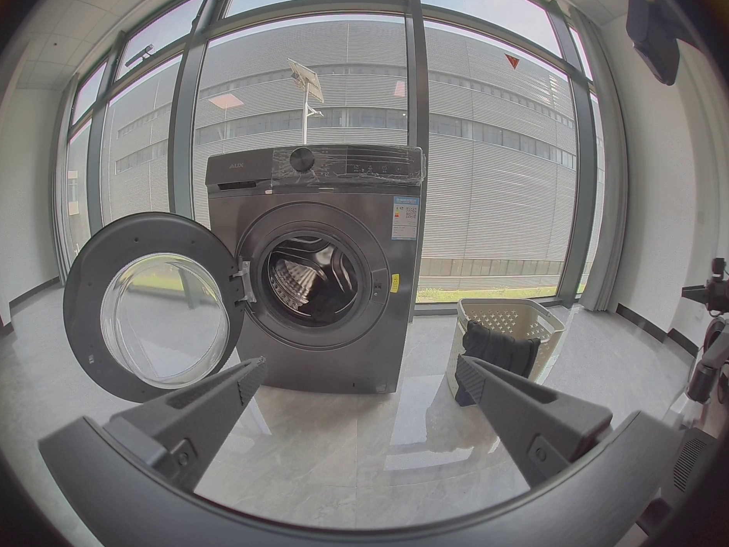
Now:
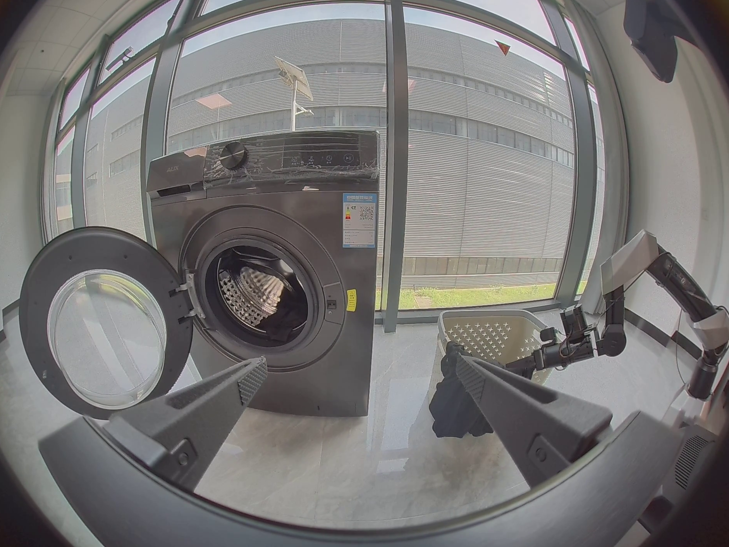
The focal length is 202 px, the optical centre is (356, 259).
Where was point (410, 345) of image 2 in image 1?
[426, 333]
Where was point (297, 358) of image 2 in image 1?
[341, 336]
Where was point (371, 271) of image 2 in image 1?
[412, 260]
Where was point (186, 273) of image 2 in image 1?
[241, 261]
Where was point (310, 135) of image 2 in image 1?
[368, 148]
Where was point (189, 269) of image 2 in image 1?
[245, 258]
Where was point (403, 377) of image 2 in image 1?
[423, 361]
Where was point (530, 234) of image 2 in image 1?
[534, 235]
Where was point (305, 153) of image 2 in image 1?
[365, 163]
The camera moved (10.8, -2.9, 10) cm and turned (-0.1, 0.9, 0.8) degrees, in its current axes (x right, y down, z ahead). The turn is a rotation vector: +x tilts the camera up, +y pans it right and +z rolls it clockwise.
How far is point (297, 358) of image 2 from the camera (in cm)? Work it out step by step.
Match in image 1: (341, 336)
Lens distortion: too large to triangulate
Depth by eye ≈ 50.2 cm
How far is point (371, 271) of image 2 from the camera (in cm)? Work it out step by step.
Match in image 1: (412, 260)
Lens distortion: small
With the camera's turn undone = (412, 260) rotated by (0.1, -0.9, -0.8) degrees = (409, 259)
Disparity in x = 409 − 371 = 38 px
Pixels from centre = 409 − 356 = 53 px
Depth = (focal length × move right − pixels from centre × move ahead) / disparity = (202 × 10.8 − 53 × 10) / 38 = (2181.6 − 530) / 38 = 1651.6 / 38 = 43.5 cm
